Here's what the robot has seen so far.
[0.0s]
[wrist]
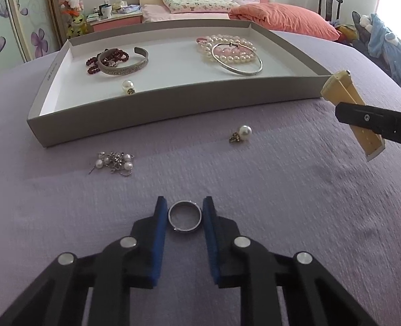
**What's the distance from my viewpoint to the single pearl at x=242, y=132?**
16.2 cm

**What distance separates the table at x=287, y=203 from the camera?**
13.7 cm

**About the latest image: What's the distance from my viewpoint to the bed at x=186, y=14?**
136.2 cm

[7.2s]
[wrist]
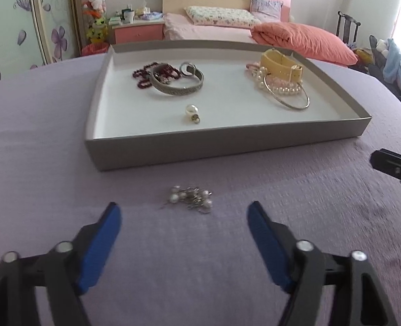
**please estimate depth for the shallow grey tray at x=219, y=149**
16.5 cm

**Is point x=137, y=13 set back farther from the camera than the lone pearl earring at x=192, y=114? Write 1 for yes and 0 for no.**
1

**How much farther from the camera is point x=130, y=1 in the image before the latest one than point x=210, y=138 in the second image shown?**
132.9 cm

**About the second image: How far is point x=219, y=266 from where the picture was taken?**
11.9 cm

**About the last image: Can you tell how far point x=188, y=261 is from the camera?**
11.9 cm

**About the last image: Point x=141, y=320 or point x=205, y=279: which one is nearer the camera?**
point x=141, y=320

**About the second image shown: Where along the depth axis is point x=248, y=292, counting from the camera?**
10.9 cm

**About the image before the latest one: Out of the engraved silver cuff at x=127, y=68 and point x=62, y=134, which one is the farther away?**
the engraved silver cuff at x=127, y=68

